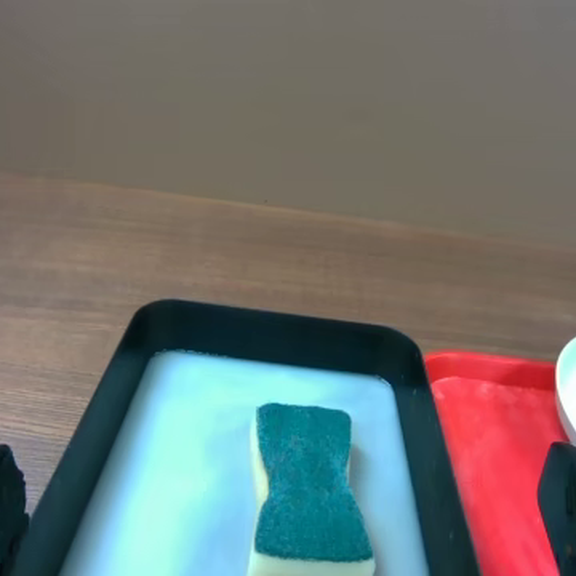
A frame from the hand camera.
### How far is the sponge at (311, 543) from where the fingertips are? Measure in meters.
0.152 m.

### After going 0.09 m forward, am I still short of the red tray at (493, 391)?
Yep.

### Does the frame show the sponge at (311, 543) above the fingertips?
Nope.

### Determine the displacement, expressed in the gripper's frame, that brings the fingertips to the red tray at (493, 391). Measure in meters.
Right by 0.150 m, down by 0.155 m and forward by 0.229 m.

